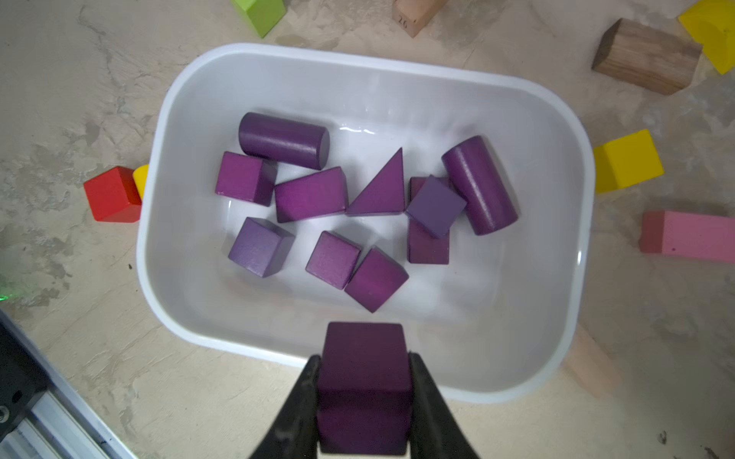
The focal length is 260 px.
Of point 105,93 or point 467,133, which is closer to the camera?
point 467,133

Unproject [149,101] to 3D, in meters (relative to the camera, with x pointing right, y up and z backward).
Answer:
(-0.188, 0.103, -0.226)

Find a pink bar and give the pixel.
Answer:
(692,236)

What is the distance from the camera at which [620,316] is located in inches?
7.76

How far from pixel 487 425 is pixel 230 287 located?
22.9cm

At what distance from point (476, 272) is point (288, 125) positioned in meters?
0.176

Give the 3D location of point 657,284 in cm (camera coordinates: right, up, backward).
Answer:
(22.4, -4.0, -19.6)

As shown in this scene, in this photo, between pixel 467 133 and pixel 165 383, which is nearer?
pixel 467 133

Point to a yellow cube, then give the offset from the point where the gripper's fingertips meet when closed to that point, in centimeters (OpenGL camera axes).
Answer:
(628, 161), offset (17.6, 9.2, -7.6)

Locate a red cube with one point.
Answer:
(113, 194)

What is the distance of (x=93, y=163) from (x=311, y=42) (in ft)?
0.709

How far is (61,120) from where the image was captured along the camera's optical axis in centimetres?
23.0

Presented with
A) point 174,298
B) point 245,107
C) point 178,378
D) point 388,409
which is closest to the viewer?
point 388,409

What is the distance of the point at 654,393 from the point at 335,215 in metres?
0.273

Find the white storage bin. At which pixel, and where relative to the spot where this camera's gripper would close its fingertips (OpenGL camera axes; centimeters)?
[358, 67], offset (-0.3, 13.9, -5.7)

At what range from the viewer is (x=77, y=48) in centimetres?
23.2

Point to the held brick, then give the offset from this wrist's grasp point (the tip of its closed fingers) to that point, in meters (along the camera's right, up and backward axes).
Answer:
(364,397), offset (0.000, 0.003, 0.017)

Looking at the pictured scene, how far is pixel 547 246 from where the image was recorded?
0.152 meters

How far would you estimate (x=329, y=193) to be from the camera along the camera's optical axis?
0.622ft

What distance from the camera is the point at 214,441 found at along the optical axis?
213mm

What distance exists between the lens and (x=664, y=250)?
0.182m

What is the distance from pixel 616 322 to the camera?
0.647 feet
